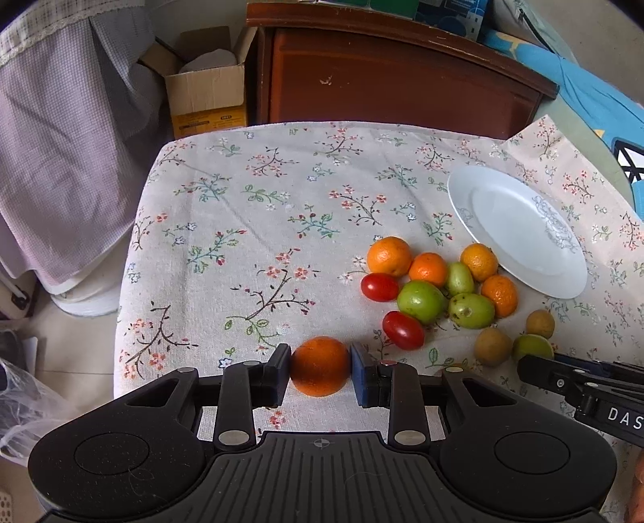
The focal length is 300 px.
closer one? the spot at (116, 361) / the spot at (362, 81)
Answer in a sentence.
That would be the spot at (116, 361).
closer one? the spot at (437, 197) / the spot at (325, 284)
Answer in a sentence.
That would be the spot at (325, 284).
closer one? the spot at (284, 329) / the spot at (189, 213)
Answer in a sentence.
That would be the spot at (284, 329).
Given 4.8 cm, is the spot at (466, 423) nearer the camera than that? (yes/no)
No.
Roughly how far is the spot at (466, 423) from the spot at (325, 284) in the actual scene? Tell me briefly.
~16.1 cm
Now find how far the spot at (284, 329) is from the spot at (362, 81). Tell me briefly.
Around 30.8 cm.
